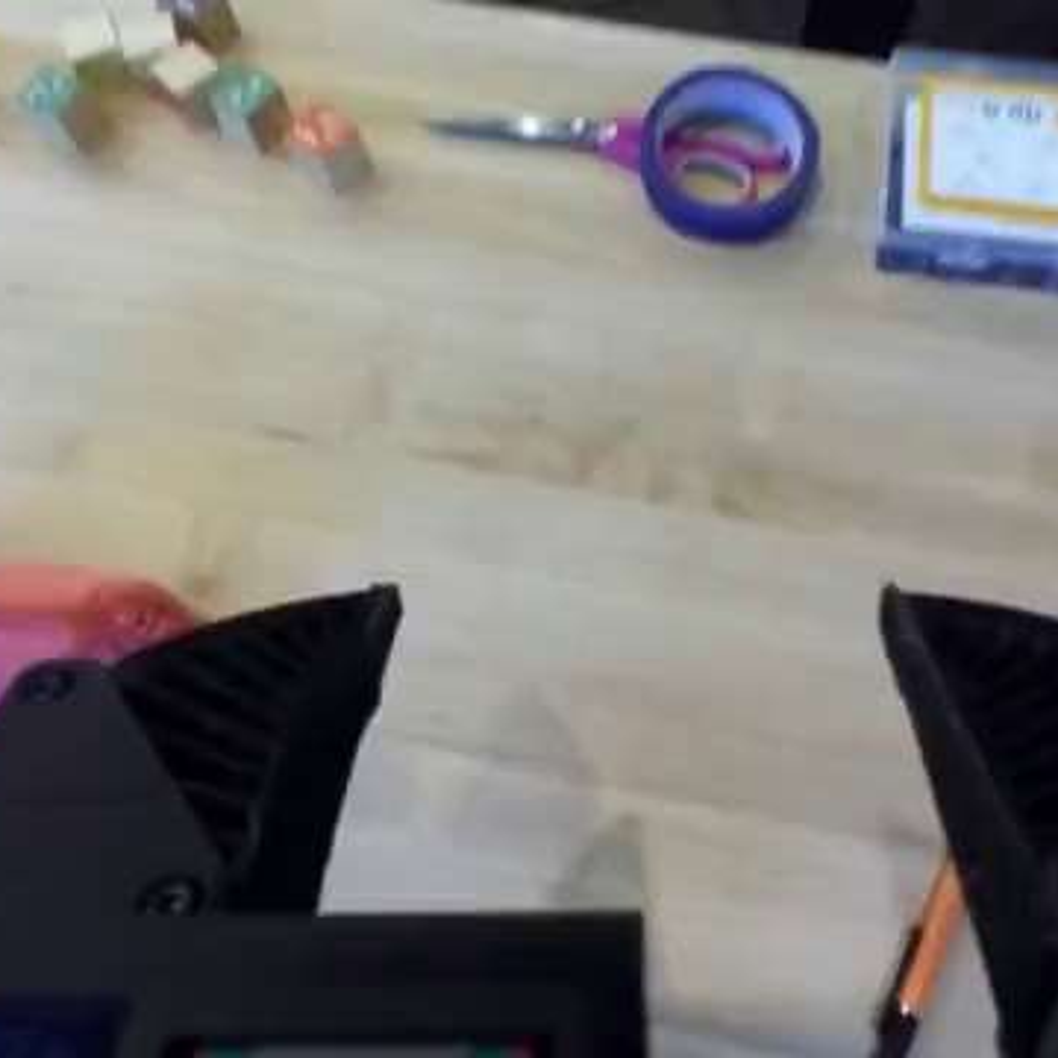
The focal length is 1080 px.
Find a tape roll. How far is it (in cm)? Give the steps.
Pixel: (730, 92)
Opposite edges: (642, 155), (818, 155)
Span in pixels = 818 - 642 = 176 px
Real span ~ 9.4 cm
Depth = focal length * real span / span in pixels = 1080 * 9.4 / 176 = 57.7 cm
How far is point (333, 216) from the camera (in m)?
0.594
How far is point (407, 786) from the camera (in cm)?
46.4
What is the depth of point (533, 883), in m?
0.447
